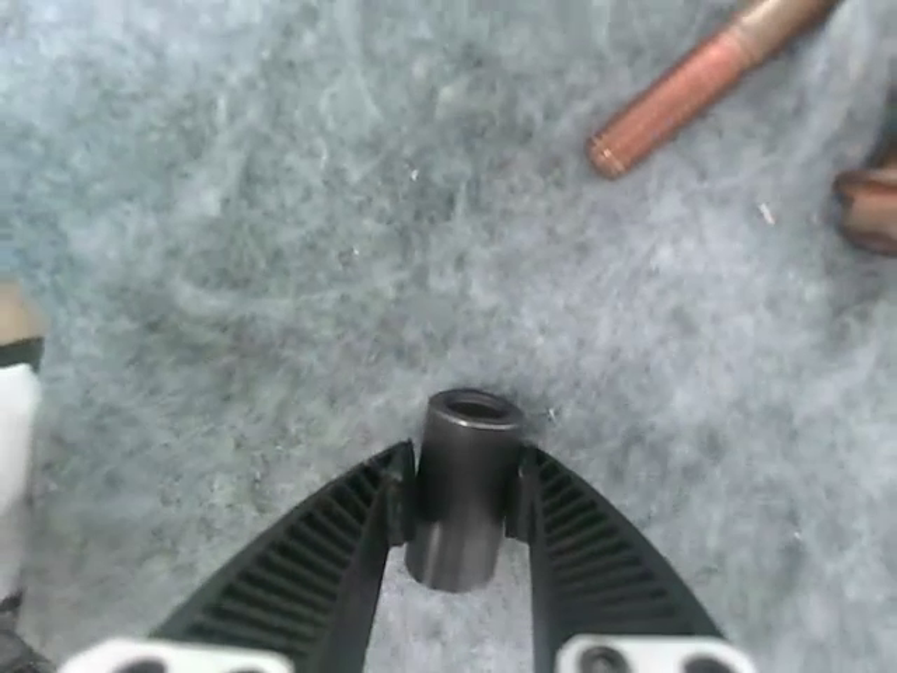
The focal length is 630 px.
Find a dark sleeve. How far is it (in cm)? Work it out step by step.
Pixel: (466, 456)
Edge pixels: (448, 590), (481, 389)
Span in the image = √((481 - 448)² + (590 - 389)²) = 204 px
Physical span ≈ 3.7 cm
Distance from the camera = focal length · physical span / span in the image = 630 · 3.7 / 204 = 11.4 cm
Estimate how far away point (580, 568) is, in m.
0.089
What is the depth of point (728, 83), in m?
0.107
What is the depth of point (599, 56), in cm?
11.0
